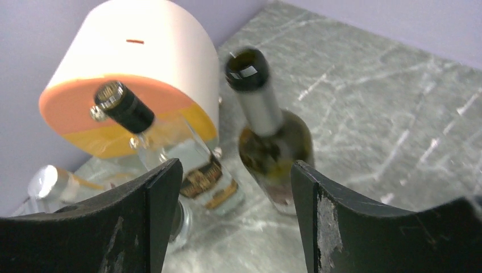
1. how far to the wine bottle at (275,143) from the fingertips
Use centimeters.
7.3
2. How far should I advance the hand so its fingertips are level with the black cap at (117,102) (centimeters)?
6.6
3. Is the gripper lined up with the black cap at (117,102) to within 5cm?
no
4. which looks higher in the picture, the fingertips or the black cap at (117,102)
the black cap at (117,102)
